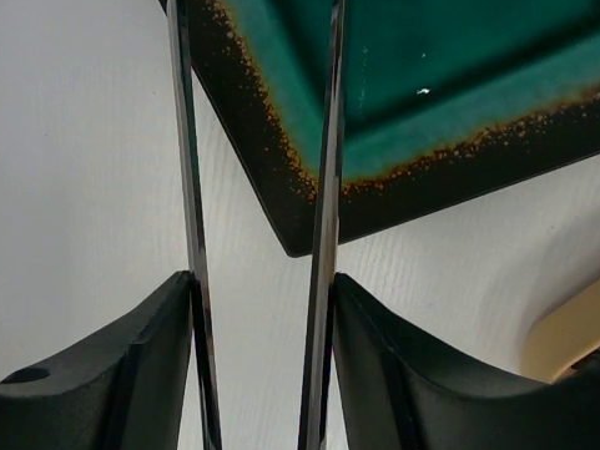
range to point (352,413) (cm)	12
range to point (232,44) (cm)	21
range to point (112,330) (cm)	10
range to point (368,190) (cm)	23
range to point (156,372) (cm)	10
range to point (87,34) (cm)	24
